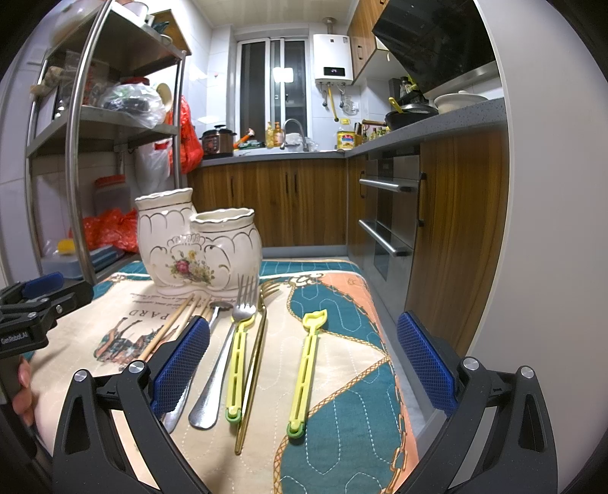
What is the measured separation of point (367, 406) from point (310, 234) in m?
1.635

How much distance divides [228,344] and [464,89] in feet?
4.902

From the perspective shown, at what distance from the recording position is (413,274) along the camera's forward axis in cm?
66.7

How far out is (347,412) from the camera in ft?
0.408

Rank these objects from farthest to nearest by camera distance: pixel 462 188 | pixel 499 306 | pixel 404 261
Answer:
pixel 404 261, pixel 462 188, pixel 499 306

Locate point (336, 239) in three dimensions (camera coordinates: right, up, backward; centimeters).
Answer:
(23.8, 8.8, -176.6)

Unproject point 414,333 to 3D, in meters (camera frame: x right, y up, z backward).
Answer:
(0.048, -0.036, -0.091)

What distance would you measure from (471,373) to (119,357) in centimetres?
25.7

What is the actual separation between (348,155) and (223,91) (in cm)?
138.5

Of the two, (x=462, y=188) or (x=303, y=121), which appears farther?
(x=303, y=121)

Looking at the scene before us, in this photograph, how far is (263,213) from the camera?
1680 millimetres

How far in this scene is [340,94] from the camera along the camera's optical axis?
182.8 cm

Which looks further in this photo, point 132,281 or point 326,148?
point 326,148

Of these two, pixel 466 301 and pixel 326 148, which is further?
pixel 326 148

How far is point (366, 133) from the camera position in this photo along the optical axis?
1.783 meters

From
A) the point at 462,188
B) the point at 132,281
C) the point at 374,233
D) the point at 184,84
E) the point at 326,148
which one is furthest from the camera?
the point at 326,148

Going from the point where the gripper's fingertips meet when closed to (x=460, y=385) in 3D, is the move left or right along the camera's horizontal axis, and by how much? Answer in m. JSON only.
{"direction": "right", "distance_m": 0.053}

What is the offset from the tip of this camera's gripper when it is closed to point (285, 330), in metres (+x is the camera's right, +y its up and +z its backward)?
(-0.019, -0.039, -0.086)

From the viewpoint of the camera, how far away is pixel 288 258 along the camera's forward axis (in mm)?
1807

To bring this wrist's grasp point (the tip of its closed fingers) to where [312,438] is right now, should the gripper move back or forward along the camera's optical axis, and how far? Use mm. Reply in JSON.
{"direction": "back", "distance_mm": 23}

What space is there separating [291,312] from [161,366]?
0.186m

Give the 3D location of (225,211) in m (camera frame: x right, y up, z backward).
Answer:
(-0.109, 0.055, -0.308)

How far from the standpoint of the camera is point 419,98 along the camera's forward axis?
1238 millimetres

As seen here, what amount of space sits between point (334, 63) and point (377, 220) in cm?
167.9

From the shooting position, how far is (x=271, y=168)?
1.574 m

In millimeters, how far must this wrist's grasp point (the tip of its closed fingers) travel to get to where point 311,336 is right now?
76

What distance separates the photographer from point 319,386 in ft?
0.485
